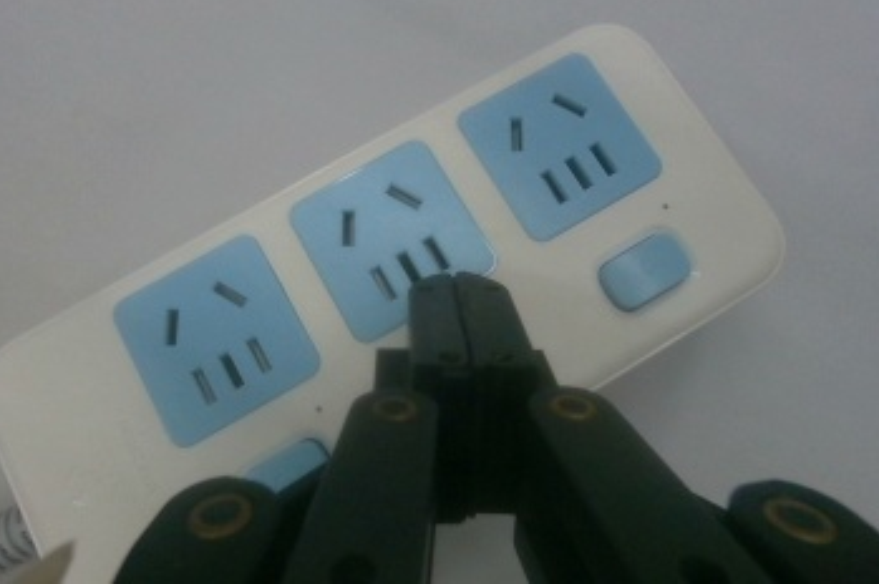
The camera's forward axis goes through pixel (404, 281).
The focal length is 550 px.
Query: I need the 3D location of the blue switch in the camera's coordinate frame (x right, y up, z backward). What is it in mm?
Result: (49, 2, -112)
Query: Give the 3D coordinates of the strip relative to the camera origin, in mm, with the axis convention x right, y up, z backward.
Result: (-57, -16, -112)
